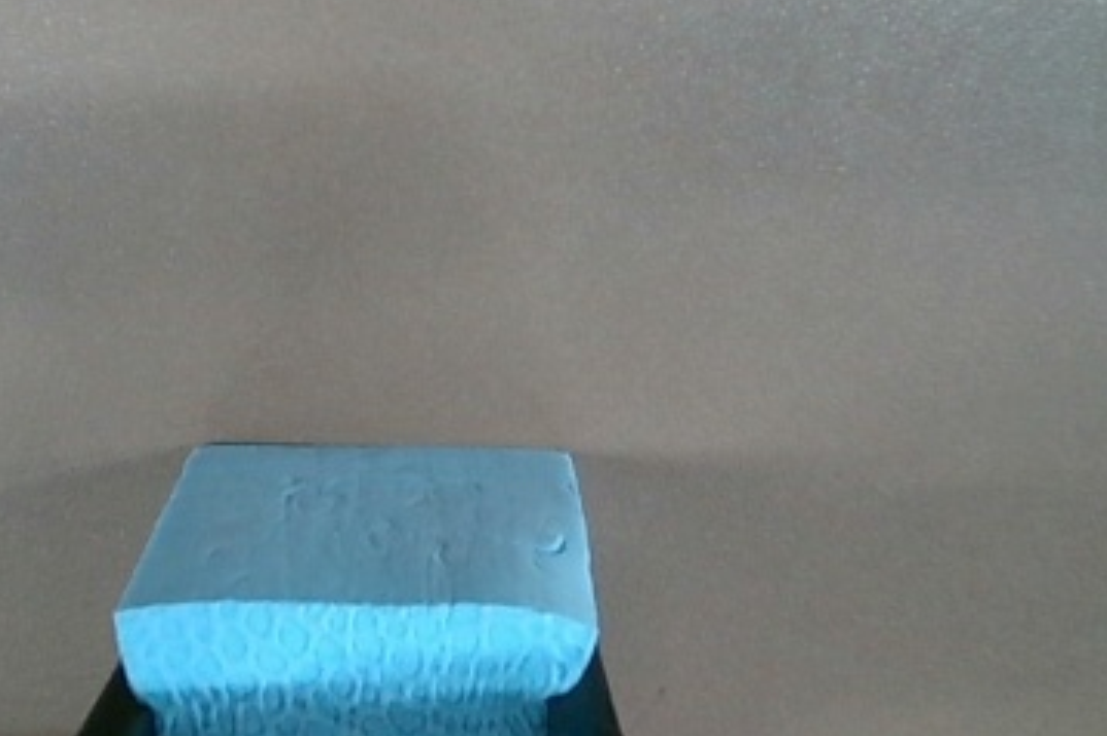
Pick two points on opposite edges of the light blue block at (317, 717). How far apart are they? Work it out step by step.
Physical span ~ 4.4 cm
Endpoints: (159, 717), (542, 717)
Span in the image = 542 - 159 = 383 px
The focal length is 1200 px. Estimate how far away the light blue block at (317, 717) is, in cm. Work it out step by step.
Depth = focal length * physical span / span in the image = 1200 * 4.4 / 383 = 13.8 cm
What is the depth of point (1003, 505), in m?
0.191
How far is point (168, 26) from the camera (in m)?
0.183
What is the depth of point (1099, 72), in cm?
18.0
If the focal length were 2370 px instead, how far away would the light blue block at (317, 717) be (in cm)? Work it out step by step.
Depth = focal length * physical span / span in the image = 2370 * 4.4 / 383 = 27.2 cm
